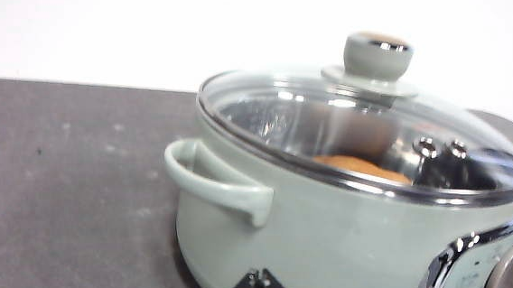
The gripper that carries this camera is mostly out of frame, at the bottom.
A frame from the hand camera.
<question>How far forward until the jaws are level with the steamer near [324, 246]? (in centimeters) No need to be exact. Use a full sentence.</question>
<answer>The approach-axis offset between the TCP and the steamer near [324, 246] is 8 centimeters.</answer>
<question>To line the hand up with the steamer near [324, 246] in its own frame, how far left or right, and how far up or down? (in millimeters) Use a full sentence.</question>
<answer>The gripper should go 36 millimeters to the right and 29 millimeters down.</answer>
